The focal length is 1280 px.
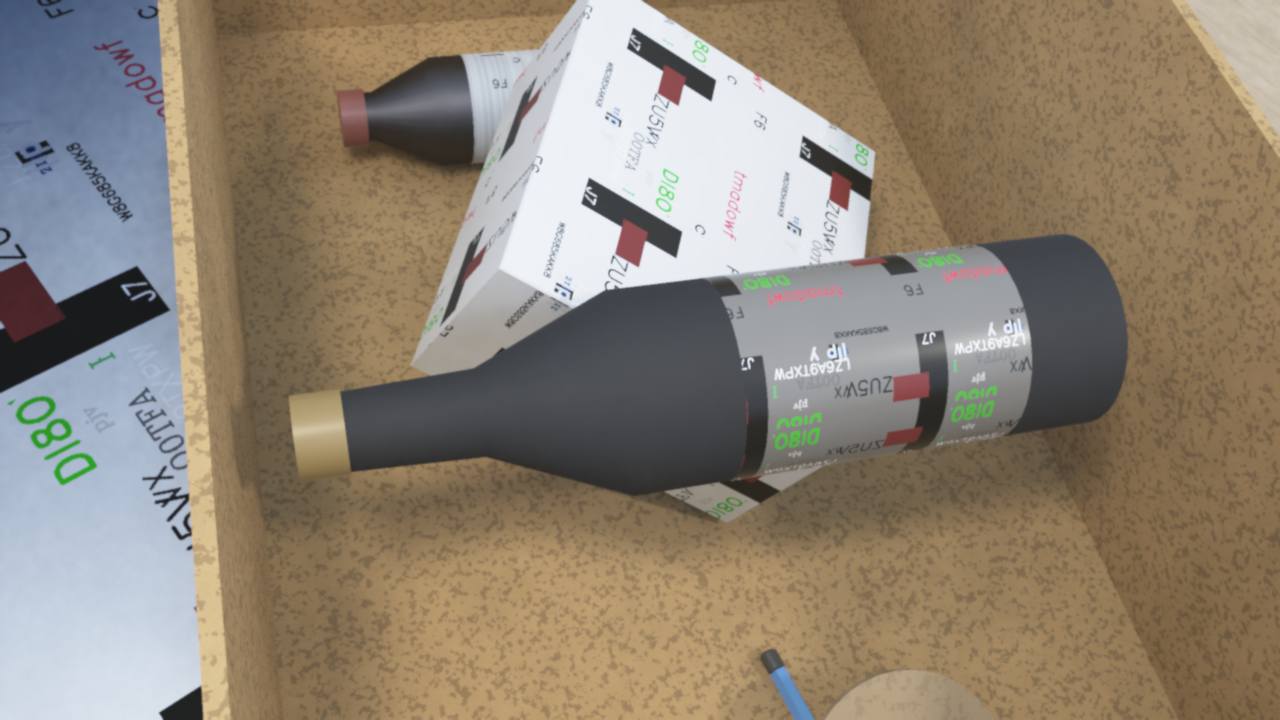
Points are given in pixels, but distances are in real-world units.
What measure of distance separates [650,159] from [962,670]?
0.270 m

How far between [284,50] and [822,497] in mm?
403

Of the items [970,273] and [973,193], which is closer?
[970,273]

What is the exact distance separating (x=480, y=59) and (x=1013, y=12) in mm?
275

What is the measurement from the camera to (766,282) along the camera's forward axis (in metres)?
0.459

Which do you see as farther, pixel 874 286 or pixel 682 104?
pixel 682 104

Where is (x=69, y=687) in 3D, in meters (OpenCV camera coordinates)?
(-0.234, 0.135, 0.524)

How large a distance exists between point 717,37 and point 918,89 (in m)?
0.135

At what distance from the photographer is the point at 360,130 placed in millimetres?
668

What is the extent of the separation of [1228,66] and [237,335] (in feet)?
1.387

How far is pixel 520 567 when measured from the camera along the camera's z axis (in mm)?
578

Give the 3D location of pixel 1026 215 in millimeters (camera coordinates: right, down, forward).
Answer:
(196, -73, 648)

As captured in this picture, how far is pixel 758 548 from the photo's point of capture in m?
0.600

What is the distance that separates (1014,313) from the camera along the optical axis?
1.519ft

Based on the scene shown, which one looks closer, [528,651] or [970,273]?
[970,273]

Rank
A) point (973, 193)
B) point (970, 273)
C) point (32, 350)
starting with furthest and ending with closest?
point (973, 193)
point (32, 350)
point (970, 273)

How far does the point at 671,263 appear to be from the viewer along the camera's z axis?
53.2 cm

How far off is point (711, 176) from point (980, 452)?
206 millimetres

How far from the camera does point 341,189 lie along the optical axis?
0.688m

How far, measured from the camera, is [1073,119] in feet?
1.966

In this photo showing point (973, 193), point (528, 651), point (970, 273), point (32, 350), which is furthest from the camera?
point (973, 193)

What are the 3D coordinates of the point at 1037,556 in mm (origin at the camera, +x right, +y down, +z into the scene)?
(193, 95, 618)

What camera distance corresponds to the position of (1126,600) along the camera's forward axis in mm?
607
